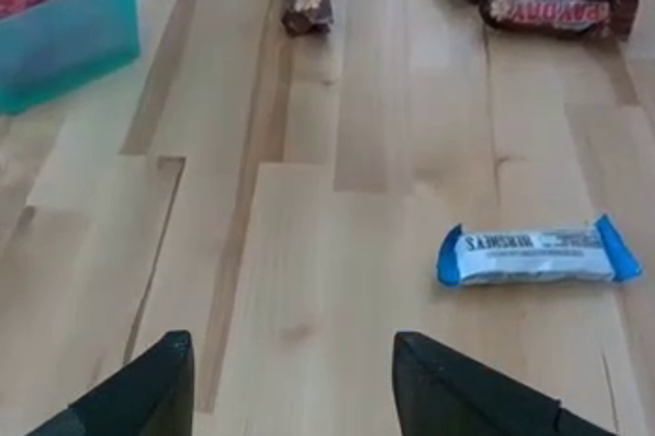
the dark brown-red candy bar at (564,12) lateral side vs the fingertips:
right
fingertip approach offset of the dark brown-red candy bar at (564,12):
0.321 metres
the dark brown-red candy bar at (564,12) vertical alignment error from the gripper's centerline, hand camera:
0.069 metres up
